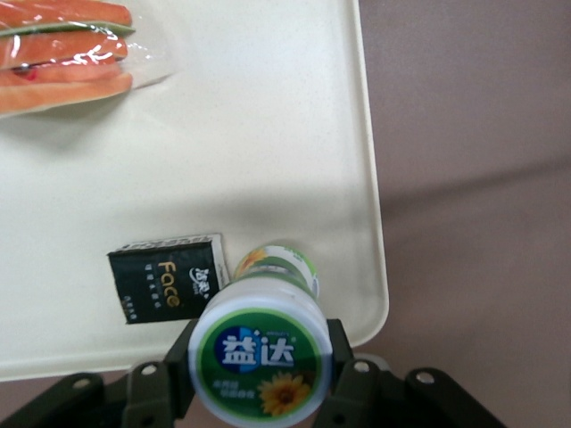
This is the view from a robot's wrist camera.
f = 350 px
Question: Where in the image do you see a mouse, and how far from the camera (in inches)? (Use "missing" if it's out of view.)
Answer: missing

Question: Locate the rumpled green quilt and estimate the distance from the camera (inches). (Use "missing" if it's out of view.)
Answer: missing

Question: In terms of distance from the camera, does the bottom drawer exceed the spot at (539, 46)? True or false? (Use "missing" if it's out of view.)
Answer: missing

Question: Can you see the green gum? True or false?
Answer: True.

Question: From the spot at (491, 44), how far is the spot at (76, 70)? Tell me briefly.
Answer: My estimate is 9.5 inches.

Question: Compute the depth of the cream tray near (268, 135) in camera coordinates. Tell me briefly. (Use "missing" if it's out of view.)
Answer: Depth: 9.0 inches.

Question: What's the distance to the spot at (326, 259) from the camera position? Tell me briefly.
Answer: I'd estimate 9.6 inches.

